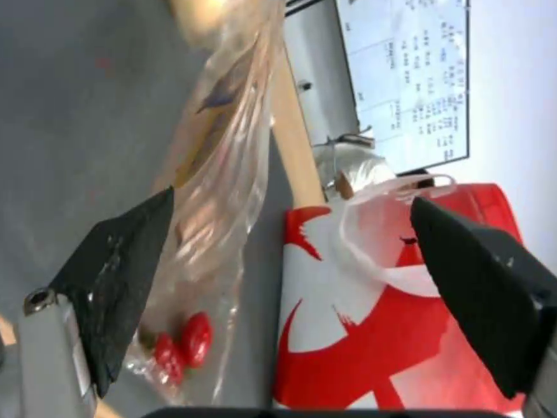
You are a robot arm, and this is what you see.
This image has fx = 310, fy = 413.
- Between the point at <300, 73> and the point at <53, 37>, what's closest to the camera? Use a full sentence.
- Of the point at <300, 73> and the point at <53, 37>, the one in front from the camera's view is the point at <53, 37>.
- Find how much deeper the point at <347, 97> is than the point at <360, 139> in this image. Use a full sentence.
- Relative to the camera, the point at <347, 97> is deeper than the point at <360, 139> by 0.77 meters.
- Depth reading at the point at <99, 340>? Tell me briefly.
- The point at <99, 340> sits 0.08 meters from the camera.
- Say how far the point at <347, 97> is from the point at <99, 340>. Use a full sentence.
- The actual distance between the point at <347, 97> and the point at <99, 340> is close to 3.21 meters.
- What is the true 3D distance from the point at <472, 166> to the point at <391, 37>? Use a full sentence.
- As the crow flies, the point at <472, 166> to the point at <391, 37> is 1.23 meters.
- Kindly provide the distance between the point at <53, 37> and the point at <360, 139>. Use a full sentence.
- Measured point to point, the point at <53, 37> and the point at <360, 139> are 2.29 meters apart.
